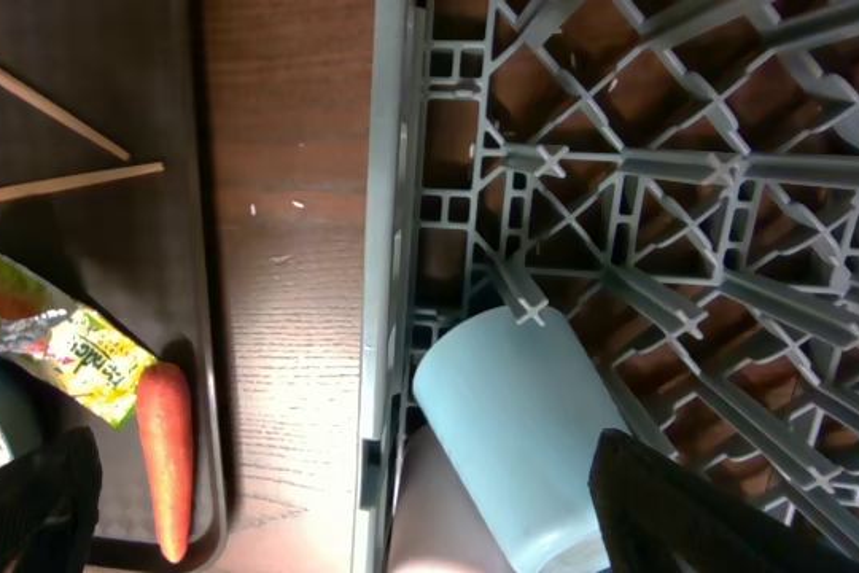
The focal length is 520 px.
What lateral correction lines the TCP up with the carrot located at x=164, y=397? Tell me briefly.
Answer:
Measured left/right from the fingertips, the carrot located at x=164, y=397 sits 10.7 cm left.
What lateral correction lines the TCP up with the brown tray located at x=108, y=239? Tell me briefly.
Answer:
Measured left/right from the fingertips, the brown tray located at x=108, y=239 sits 14.3 cm left.
please estimate depth for the brown tray located at x=108, y=239
Tell me briefly.
Answer:
The distance between the lens and the brown tray located at x=108, y=239 is 29.9 cm.
